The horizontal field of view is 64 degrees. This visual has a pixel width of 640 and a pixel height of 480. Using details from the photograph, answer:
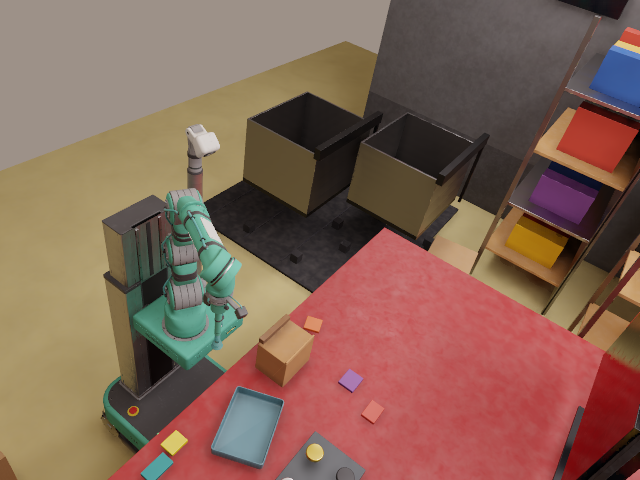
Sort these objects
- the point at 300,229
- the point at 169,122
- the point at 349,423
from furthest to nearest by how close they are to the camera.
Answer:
the point at 169,122 > the point at 300,229 > the point at 349,423

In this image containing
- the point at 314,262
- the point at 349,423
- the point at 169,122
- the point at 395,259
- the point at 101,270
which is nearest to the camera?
the point at 349,423

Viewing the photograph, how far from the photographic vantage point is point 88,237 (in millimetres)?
3343

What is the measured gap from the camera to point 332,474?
1491mm

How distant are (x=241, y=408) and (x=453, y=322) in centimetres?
90.9

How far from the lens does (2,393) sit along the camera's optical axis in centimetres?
247.5

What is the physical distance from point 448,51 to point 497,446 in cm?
306.2

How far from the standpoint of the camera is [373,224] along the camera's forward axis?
152.97 inches

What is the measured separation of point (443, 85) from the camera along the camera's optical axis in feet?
13.153

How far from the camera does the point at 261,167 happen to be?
314.9 cm

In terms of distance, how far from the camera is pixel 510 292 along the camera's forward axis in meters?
3.597

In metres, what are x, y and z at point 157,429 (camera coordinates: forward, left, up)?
(2.197, 0.697, -0.813)

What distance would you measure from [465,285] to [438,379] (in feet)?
1.752

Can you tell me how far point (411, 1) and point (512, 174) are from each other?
1.531 meters

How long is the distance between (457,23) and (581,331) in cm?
241.9

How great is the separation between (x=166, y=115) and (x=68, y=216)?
1.556 meters

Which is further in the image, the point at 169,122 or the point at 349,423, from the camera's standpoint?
the point at 169,122

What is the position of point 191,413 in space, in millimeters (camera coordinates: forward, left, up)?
(1577, 396, -535)

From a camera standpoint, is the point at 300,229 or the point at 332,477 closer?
the point at 332,477

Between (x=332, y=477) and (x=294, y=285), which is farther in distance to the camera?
(x=294, y=285)

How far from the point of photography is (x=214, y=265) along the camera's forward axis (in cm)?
120.8

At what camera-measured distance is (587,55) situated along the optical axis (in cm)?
334.1

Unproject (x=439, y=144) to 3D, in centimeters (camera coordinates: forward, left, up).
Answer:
(339.4, -79.3, 63.3)
